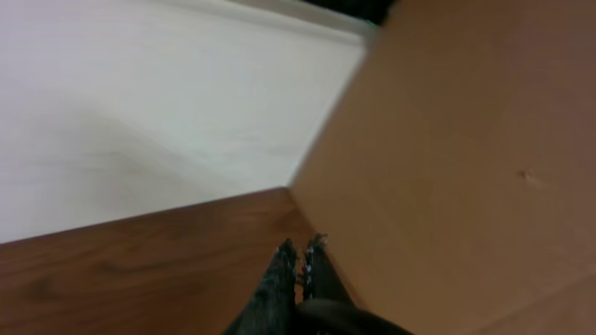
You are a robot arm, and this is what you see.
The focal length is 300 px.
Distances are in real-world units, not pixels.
Could you work out the distance between pixel [174, 104] and pixel [140, 61]?

Looks like 7.4 cm.

Give me the range from the camera to pixel [387, 177].

Close to 49.9 cm.

which of pixel [402, 29] and pixel [140, 61] does the camera see from farther away

Pixel [402, 29] is deeper.

Pixel [378, 190] vs pixel [555, 152]: is the first one farther from the camera?

Yes

is pixel [136, 248] nearer to camera compared to pixel [174, 104]

No

What is the true 3D distance from pixel [402, 29] to pixel [378, 190]?

25.7 cm

Judging from the image, how far is pixel [136, 248] from pixel [555, 152]?

About 57.1 cm apart.

